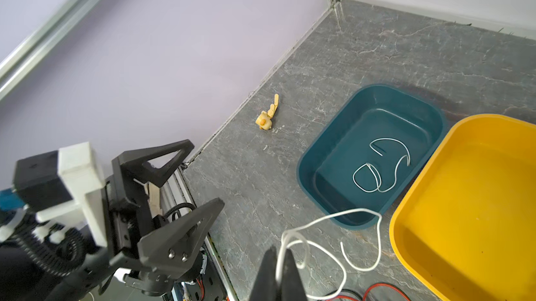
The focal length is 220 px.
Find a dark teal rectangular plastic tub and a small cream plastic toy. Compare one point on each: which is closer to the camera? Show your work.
Dark teal rectangular plastic tub: pixel (381, 112), depth ≈ 44.7 cm
Small cream plastic toy: pixel (263, 120), depth ≈ 54.9 cm
Depths: 44.7 < 54.9
Closer to the camera: dark teal rectangular plastic tub
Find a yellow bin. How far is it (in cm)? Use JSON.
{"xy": [486, 226], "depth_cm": 30.8}
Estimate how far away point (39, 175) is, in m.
0.15
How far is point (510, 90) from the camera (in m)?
0.37
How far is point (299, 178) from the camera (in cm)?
40.0
